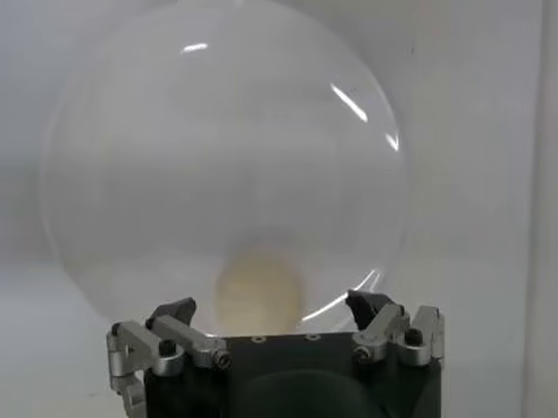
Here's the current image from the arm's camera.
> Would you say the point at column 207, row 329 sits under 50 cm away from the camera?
yes
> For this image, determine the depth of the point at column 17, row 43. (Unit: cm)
29.1 cm
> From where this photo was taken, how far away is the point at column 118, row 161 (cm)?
30.5 cm
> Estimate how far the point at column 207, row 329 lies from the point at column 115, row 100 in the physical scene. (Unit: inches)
8.3 in
